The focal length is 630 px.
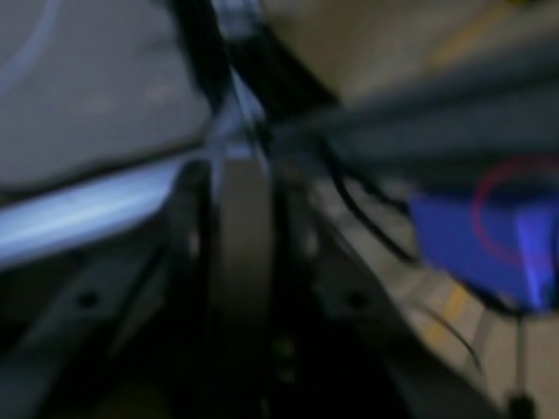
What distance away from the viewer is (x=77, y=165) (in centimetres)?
37.7

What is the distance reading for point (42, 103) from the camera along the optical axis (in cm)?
37.0

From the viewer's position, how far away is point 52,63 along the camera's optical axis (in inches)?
14.54

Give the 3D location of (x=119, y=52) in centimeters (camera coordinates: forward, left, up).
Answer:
(37.7, 9.6, 9.3)

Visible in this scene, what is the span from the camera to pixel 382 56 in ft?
1.311

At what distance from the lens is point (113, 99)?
1.240ft

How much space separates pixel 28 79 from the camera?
0.367m

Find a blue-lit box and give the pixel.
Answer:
(524, 241)

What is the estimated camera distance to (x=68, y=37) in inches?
14.55

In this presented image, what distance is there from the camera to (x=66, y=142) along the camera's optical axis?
0.375 metres
